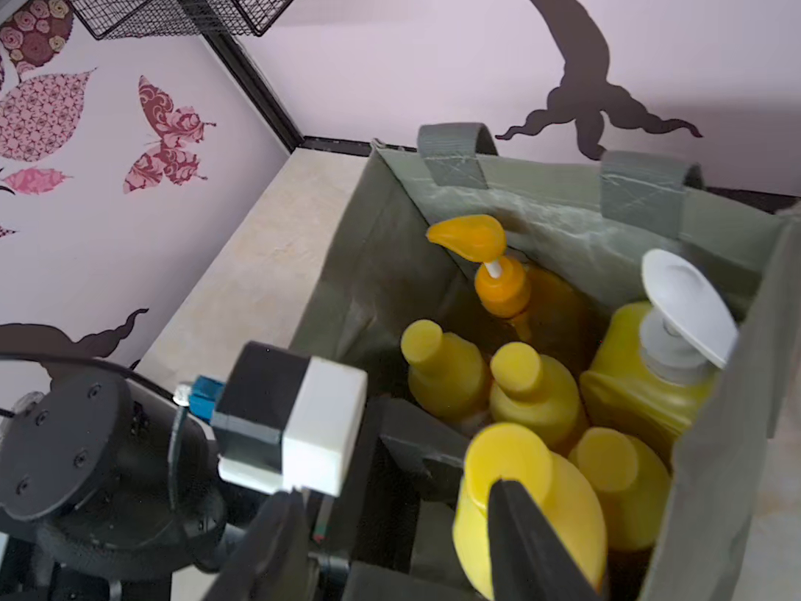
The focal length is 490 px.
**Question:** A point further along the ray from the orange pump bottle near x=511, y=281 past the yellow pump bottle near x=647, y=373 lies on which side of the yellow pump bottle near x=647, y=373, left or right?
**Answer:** Right

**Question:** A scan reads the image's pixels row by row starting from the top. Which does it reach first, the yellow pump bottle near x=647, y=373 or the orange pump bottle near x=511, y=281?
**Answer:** The orange pump bottle

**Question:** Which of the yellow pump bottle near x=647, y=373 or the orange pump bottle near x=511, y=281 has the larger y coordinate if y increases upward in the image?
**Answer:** The orange pump bottle

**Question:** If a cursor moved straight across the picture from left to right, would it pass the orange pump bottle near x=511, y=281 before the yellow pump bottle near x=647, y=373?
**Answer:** Yes

